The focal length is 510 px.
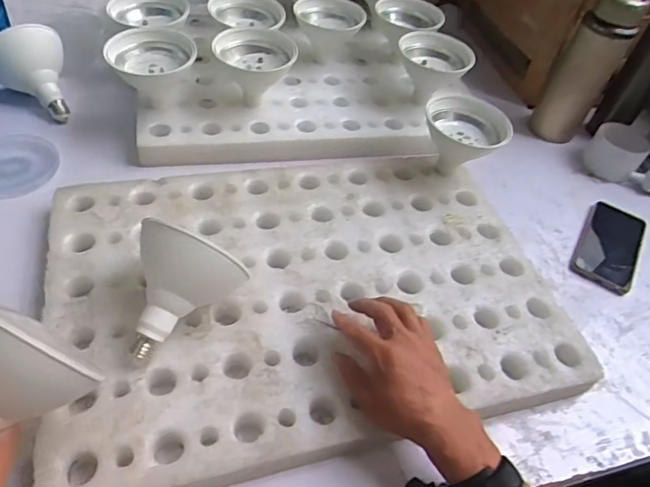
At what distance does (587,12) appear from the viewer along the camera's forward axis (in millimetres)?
824

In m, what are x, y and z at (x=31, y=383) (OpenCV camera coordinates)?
(-0.190, 0.091, 0.330)

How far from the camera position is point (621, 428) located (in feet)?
1.846

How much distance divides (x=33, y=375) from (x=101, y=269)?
0.761 ft

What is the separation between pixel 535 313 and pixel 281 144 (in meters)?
0.406

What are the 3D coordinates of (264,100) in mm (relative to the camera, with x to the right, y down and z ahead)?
(-98, -234, 828)

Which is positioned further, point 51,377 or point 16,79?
point 16,79

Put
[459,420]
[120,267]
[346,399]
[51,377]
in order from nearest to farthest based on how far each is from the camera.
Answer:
[51,377]
[459,420]
[346,399]
[120,267]

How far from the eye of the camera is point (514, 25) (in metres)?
1.005

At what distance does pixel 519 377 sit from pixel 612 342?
0.186 metres

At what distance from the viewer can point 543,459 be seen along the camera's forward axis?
1.718ft

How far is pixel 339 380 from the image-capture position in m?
0.495

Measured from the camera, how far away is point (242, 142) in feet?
2.397

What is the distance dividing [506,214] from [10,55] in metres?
0.774

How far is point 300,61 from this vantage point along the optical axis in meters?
0.896

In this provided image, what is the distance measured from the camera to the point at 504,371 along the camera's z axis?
1.797 ft

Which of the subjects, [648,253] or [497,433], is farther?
[648,253]

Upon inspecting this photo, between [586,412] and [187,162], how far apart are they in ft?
1.932

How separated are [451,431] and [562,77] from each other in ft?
2.345

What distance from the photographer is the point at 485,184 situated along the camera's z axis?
863 millimetres

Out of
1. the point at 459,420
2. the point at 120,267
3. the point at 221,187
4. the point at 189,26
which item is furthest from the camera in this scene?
the point at 189,26

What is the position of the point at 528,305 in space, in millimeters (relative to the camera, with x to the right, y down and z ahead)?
(244, 74, 612)

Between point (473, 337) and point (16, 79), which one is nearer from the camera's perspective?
point (473, 337)
